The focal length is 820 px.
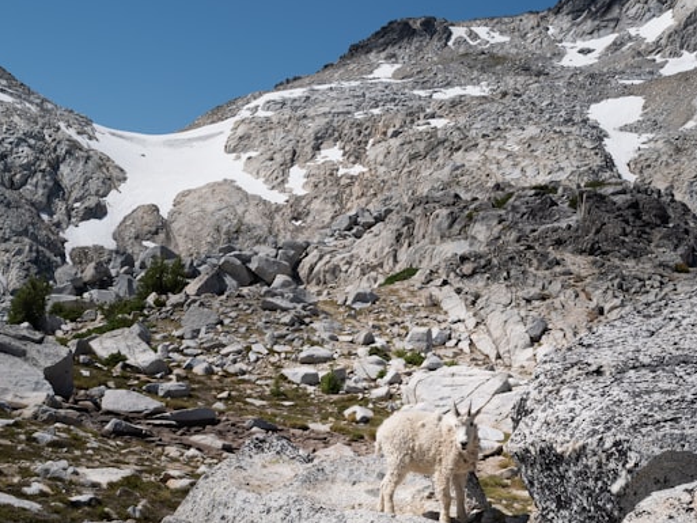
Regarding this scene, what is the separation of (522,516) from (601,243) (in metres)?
27.1

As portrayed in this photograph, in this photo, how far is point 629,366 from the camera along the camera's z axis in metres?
7.88

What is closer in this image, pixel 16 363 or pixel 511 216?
pixel 16 363

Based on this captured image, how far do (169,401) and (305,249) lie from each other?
23.6 metres

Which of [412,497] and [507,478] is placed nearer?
[412,497]

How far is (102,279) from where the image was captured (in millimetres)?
51523

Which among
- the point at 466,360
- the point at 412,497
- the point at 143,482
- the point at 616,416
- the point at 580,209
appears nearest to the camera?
the point at 616,416

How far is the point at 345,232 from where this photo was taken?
155 ft

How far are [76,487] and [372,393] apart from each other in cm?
1213

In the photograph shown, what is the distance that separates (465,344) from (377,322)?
3966 millimetres

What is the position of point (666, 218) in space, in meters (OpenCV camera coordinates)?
(15.46, -2.13, 38.33)

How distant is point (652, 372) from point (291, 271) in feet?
119

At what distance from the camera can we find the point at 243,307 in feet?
111

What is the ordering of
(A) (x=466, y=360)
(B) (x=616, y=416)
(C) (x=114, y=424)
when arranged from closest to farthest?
(B) (x=616, y=416) → (C) (x=114, y=424) → (A) (x=466, y=360)

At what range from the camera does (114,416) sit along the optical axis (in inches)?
816

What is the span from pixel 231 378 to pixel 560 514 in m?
20.4

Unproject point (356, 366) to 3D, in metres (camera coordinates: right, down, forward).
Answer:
(0.31, 3.50, 27.49)

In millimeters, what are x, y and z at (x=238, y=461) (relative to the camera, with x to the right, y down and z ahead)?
(-1551, 2873, 12012)

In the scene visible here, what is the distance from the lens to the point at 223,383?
26302 mm

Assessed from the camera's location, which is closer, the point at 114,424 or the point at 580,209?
the point at 114,424

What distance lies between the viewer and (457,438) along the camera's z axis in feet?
31.8

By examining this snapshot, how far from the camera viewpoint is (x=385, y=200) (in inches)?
2920

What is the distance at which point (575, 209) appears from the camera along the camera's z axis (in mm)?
39957
